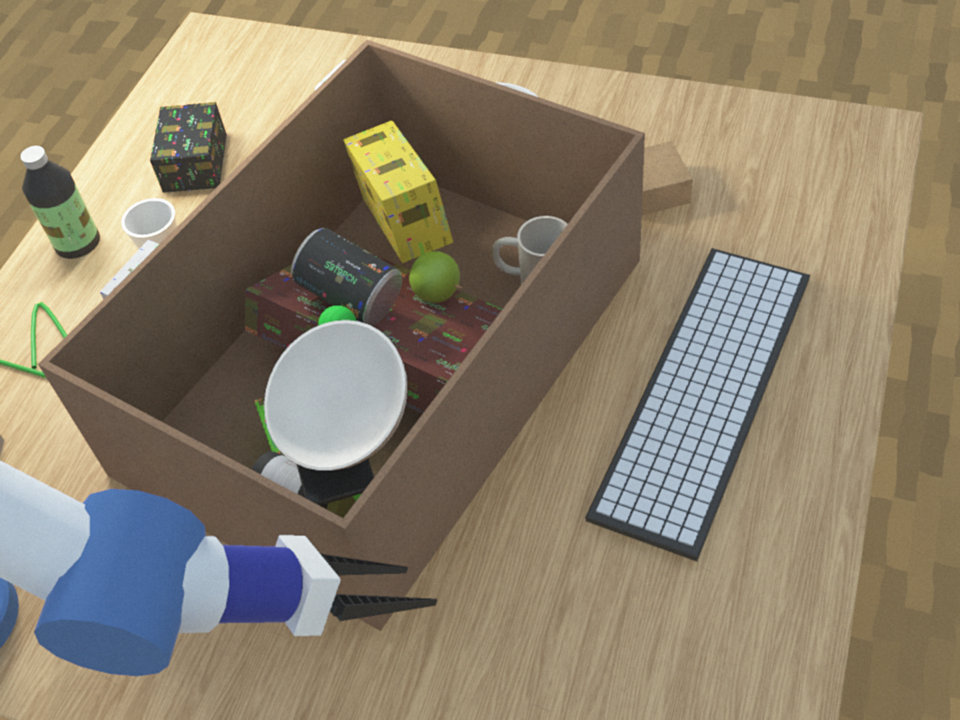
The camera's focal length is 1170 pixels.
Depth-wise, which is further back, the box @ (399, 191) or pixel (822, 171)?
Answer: Pixel (822, 171).
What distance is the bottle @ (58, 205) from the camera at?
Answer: 1.55 metres.
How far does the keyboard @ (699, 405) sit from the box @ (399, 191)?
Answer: 0.43 metres.
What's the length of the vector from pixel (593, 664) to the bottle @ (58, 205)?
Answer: 0.92 metres.
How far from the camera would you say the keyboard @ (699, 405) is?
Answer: 1.37 metres.
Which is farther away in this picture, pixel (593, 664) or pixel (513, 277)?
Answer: Pixel (513, 277).
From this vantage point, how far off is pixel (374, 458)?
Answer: 1.38 metres.
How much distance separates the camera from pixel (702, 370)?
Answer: 1.40 metres.
